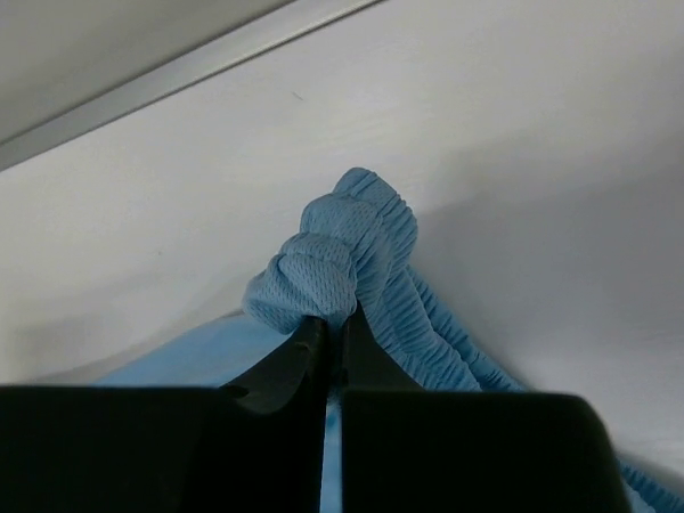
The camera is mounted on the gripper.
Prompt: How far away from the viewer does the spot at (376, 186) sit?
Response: Approximately 16.9 cm.

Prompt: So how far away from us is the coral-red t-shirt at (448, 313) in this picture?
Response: This photo doesn't show any coral-red t-shirt.

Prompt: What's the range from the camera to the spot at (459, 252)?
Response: Somewhere near 24.3 cm.

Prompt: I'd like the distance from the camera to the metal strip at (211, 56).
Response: Maybe 29.5 cm.

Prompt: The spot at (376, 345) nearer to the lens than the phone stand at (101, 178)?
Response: I don't see a phone stand.

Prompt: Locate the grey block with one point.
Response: There isn't a grey block in this view.

